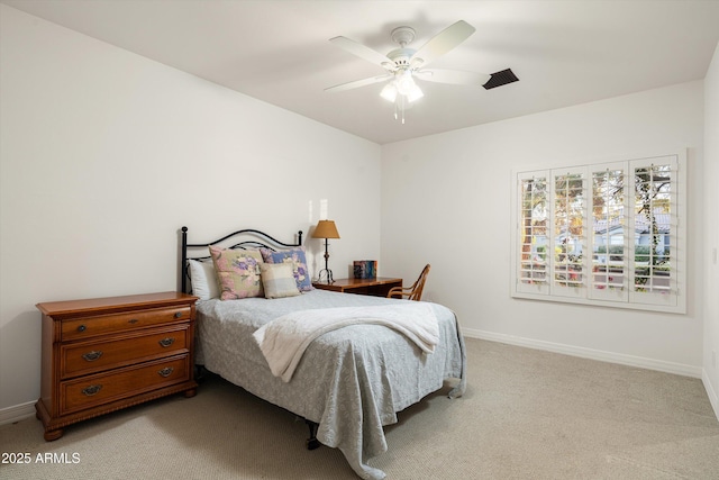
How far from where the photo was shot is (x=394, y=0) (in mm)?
2256

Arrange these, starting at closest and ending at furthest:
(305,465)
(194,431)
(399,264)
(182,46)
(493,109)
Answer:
(305,465) < (194,431) < (182,46) < (493,109) < (399,264)

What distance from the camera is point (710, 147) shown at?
9.88 feet

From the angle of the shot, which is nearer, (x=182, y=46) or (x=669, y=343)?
(x=182, y=46)

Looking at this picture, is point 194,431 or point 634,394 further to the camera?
point 634,394

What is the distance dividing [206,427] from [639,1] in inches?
146

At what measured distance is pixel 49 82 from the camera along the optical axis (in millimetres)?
2564

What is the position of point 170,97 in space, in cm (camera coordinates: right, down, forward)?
(-161, -121, 319)

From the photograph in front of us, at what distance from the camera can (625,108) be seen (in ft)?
12.1

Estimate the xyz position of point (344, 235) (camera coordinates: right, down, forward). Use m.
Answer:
(-0.20, -0.06, 5.00)

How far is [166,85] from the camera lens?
10.4 feet

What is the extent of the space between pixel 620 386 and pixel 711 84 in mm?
2512

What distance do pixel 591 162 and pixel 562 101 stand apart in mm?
691

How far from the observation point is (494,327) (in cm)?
447

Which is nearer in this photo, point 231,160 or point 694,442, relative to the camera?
point 694,442

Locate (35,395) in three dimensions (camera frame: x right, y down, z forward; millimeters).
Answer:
(-2165, 1036, 2504)

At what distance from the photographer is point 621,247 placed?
11.9 ft

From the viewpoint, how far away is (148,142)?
3.05 m

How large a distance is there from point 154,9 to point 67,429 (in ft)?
8.77

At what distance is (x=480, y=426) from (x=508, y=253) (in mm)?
2444

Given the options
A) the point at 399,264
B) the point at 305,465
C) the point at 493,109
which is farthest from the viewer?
the point at 399,264

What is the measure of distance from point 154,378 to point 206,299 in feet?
2.29

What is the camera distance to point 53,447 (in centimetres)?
210
